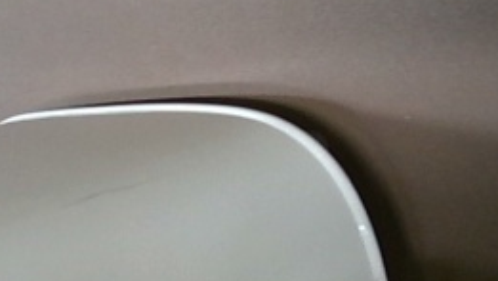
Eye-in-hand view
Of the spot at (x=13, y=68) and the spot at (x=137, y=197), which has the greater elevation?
spot at (x=137, y=197)
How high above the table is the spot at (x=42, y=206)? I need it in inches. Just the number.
3.8
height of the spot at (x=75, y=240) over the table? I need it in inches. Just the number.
3.8
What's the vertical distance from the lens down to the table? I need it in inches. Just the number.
7.0
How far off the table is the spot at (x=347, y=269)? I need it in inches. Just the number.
1.2
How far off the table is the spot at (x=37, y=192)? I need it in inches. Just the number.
3.6
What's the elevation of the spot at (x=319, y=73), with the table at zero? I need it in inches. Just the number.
0.0
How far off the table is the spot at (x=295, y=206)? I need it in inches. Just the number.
1.5
